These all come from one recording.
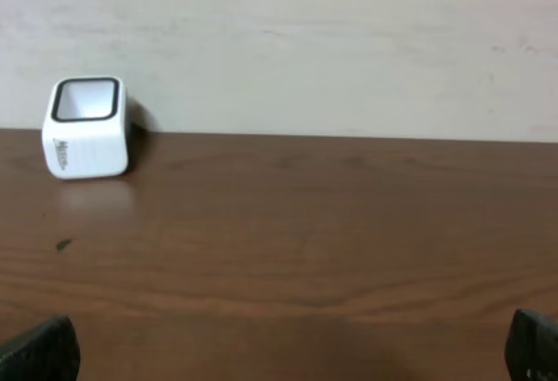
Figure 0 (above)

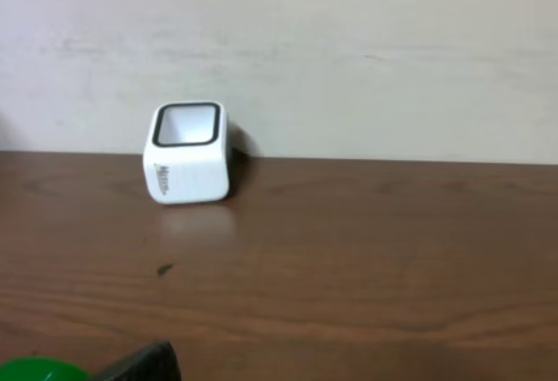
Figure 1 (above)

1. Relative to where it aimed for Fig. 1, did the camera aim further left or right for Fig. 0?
Right.
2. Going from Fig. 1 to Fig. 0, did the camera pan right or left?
Right.
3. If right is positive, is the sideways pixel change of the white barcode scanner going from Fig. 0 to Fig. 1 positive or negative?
Positive.
